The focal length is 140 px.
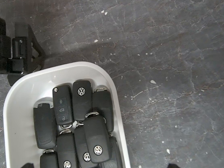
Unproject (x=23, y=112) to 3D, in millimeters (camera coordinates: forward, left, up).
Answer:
(209, 145, -44)

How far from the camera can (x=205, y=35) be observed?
0.237m

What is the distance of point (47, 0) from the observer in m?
0.276

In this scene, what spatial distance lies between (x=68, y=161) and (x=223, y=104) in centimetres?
25.7

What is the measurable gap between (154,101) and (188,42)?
0.108 meters

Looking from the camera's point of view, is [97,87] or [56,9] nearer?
[97,87]

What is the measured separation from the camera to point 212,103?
22.1 centimetres

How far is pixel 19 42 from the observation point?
0.182 m

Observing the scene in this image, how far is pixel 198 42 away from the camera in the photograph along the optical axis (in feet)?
0.777

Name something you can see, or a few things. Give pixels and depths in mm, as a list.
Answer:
- box [16,104]: 198 mm

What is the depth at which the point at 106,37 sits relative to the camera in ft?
0.829

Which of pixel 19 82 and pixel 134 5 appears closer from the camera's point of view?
pixel 19 82

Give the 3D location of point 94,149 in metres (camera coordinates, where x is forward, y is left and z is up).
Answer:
(0.195, 0.026, -0.091)

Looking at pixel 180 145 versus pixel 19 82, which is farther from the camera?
pixel 180 145

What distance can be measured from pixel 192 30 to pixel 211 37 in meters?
0.032

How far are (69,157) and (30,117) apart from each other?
0.093m

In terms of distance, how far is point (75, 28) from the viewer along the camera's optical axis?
0.261m

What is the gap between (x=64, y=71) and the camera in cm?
19.3
